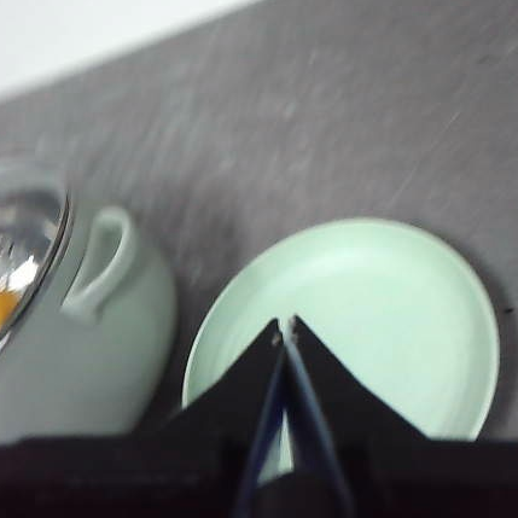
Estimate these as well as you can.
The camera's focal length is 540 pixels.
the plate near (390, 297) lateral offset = Right: 6.9 centimetres
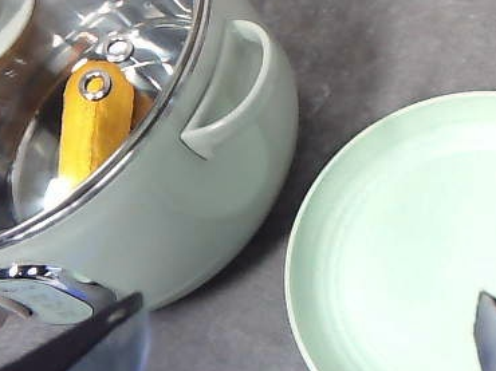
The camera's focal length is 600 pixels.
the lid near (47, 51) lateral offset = Left: 19.2 centimetres
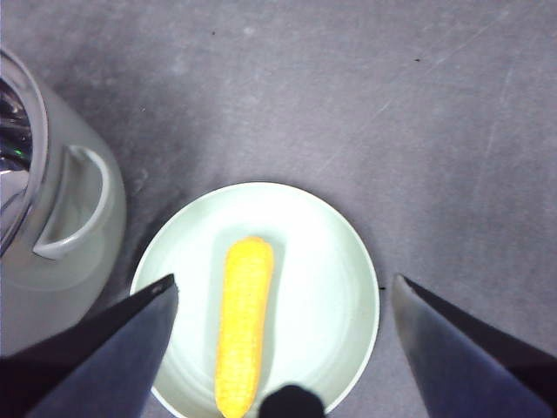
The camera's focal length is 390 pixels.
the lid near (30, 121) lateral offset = Left: 16.5 centimetres
